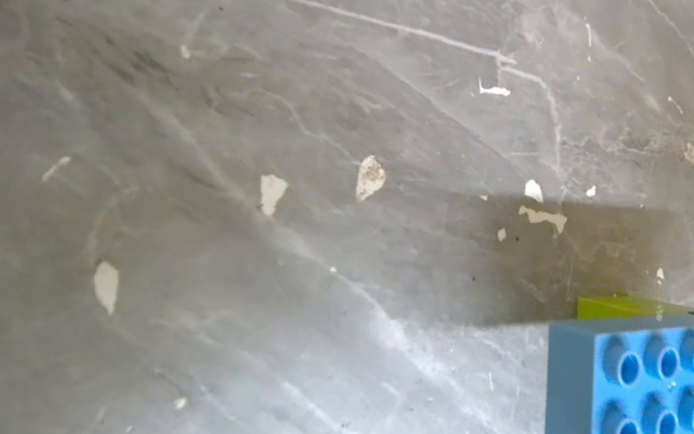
Can you measure the blue brick at pixel (642, 390) to pixel (643, 83), in centimeters?
Answer: 13.7 centimetres
For this photo, is the blue brick at pixel (642, 390) or pixel (643, 83) closer to the camera?
Answer: the blue brick at pixel (642, 390)
Can you measure pixel (208, 320) to pixel (314, 329), in centimeters?
Answer: 2.9 centimetres
Pick the farther one: pixel (501, 274) or pixel (208, 320).
Answer: pixel (501, 274)
camera to pixel (80, 51) distance pls
[centimeters]
Answer: 14.3 centimetres
Measure pixel (215, 146) to pixel (501, 274), straight line. [centimeters]
Answer: 10.2 centimetres
Which would the camera see as farther away: pixel (314, 329) or pixel (660, 409)?
Answer: pixel (314, 329)
